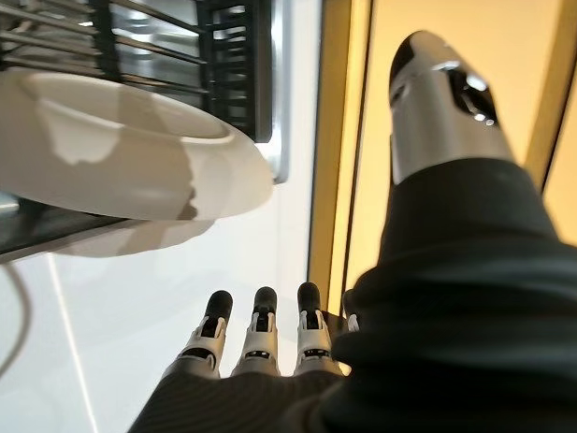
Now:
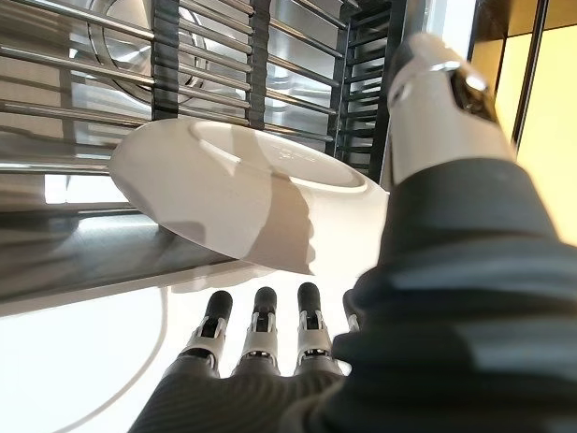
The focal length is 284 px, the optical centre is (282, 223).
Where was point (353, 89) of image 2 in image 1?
[217, 37]
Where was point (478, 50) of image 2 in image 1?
[328, 5]
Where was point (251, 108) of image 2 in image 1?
[102, 57]
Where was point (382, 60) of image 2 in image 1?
[243, 8]
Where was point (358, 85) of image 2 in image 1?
[224, 33]
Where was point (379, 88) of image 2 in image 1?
[244, 38]
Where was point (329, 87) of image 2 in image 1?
[196, 34]
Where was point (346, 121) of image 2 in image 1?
[216, 72]
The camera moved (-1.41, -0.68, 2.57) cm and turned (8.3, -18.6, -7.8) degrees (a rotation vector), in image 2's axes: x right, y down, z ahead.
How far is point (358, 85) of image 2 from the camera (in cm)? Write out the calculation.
Match in image 1: (224, 33)
Lens distortion: small
Corrected for the turn = (224, 33) rotated by (-8.3, 18.6, 7.8) degrees = (340, 88)
Shift in x = 340 − 358 = -18 px
Pixels from centre = 340 − 282 = 58 px
Depth = (focal length × move right − pixels from centre × move ahead) / shift = (284 × (-1.41) − 58 × 2.57) / (-18) = (-400.44 − 149.06) / (-18) = -549.5 / (-18) = 30.5 cm
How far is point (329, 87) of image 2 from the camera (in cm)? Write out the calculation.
Match in image 1: (196, 34)
Lens distortion: small
Corrected for the turn = (196, 34) rotated by (-8.3, 18.6, 7.8) degrees = (314, 90)
Shift in x = 314 − 329 = -15 px
Pixels from centre = 314 − 282 = 32 px
Depth = (focal length × move right − pixels from centre × move ahead) / shift = (284 × (-1.41) − 32 × 2.57) / (-15) = (-400.44 − 82.24) / (-15) = -482.68 / (-15) = 32.2 cm
